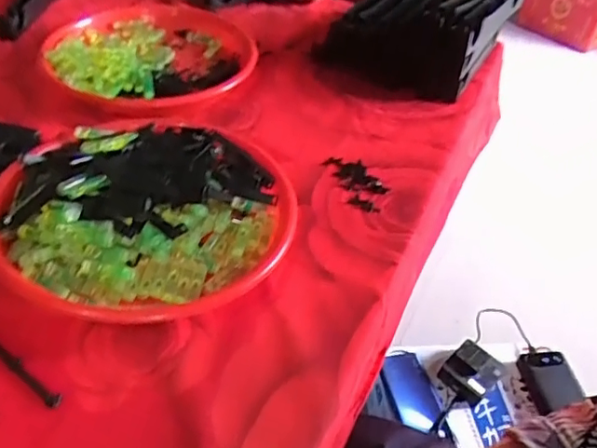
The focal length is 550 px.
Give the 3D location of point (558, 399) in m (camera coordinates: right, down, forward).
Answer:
(0.414, 0.279, 0.898)

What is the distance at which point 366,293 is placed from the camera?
0.452 meters

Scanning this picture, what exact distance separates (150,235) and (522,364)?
2.365ft

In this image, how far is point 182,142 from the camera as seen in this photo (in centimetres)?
50.6

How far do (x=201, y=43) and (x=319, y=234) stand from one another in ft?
1.156

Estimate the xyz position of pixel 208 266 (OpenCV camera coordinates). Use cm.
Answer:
(-7.2, 3.4, 43.8)

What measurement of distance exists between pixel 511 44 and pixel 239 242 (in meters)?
2.161

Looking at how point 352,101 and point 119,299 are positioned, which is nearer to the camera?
point 119,299

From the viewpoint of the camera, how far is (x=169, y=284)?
427mm

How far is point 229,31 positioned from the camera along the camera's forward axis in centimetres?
70.8

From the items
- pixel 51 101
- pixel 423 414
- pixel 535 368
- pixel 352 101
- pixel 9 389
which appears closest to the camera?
pixel 9 389

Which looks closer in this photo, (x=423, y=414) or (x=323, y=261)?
(x=323, y=261)

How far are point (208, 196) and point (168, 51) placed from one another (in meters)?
0.291

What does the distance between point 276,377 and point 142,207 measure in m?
0.168

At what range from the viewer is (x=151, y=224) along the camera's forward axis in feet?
1.446

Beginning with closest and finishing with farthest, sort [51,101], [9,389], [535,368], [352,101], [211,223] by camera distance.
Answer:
[9,389]
[211,223]
[51,101]
[352,101]
[535,368]

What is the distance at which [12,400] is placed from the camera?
35.9 cm

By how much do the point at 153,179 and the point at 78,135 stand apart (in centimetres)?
12.3

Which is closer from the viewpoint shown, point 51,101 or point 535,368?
point 51,101

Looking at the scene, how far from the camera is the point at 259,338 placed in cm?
42.2

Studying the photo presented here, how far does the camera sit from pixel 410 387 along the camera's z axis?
81.9cm

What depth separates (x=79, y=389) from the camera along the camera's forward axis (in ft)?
1.212

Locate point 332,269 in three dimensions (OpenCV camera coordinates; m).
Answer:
(0.029, 0.039, 0.472)
